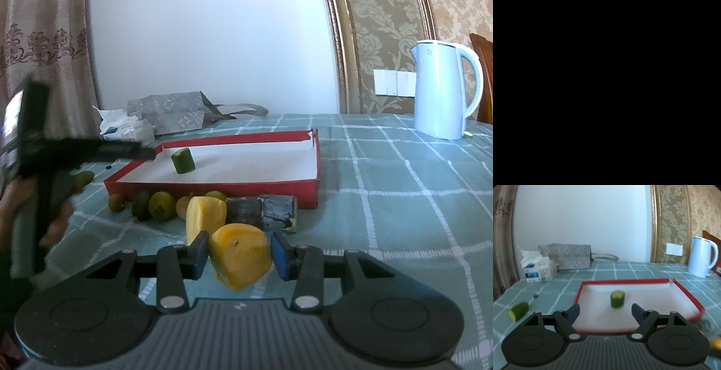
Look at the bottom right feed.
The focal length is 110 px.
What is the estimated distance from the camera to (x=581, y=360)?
0.041m

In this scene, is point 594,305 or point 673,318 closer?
point 673,318

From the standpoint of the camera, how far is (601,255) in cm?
62.8

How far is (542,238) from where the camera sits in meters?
0.742

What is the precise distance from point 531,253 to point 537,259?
0.130 feet

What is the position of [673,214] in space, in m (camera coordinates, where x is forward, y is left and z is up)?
(0.589, -0.529, 0.513)

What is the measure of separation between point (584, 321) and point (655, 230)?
0.727 metres

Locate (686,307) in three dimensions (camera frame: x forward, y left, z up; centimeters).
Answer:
(23.5, -23.1, -8.1)

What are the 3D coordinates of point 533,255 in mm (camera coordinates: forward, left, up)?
(365, 304, 103)

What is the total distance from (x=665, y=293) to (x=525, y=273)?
554mm

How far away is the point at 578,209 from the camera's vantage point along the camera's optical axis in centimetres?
67.0

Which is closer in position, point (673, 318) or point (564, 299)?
point (673, 318)

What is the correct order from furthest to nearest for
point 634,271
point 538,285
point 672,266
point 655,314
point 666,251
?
1. point 666,251
2. point 672,266
3. point 634,271
4. point 538,285
5. point 655,314

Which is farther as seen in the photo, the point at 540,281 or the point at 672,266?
the point at 672,266

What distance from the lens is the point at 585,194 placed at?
616mm

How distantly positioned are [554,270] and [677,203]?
3.283 feet

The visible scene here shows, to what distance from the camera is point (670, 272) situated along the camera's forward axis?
0.507 m

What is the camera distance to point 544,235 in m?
0.732

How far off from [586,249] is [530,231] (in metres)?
0.676

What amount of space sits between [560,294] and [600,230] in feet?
1.972

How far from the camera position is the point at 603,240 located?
0.770m

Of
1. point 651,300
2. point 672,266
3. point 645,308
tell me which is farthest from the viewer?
point 672,266

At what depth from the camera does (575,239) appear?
0.761m
